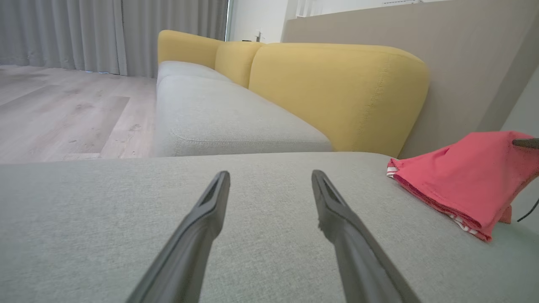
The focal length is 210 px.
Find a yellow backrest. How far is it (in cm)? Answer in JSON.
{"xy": [352, 87], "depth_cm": 71.3}
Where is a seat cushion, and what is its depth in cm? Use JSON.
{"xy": [216, 120], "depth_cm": 59.5}
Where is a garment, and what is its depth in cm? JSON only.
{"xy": [466, 178], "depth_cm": 32.1}
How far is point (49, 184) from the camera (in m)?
0.22
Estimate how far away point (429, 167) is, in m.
0.36
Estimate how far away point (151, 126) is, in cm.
137.8
